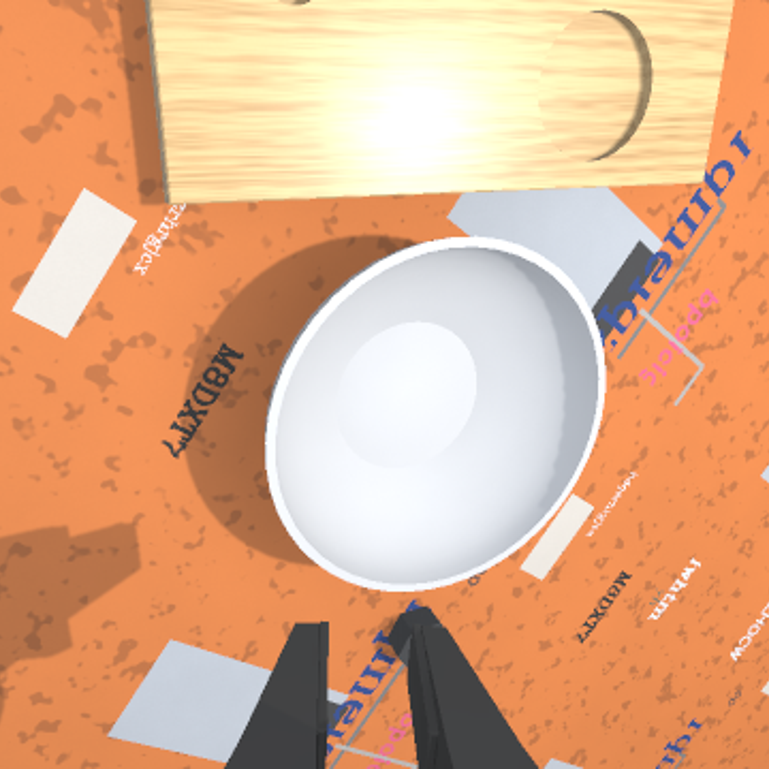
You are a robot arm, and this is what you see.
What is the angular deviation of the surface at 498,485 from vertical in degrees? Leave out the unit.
48
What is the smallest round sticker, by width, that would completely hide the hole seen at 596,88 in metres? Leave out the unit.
0.039
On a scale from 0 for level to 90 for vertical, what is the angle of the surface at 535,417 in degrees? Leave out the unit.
41
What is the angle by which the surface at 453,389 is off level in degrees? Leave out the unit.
0
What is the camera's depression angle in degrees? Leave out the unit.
59
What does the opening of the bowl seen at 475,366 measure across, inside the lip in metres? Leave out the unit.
0.100
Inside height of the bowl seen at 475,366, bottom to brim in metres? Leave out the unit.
0.026
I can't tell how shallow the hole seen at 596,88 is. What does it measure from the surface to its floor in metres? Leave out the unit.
0.003
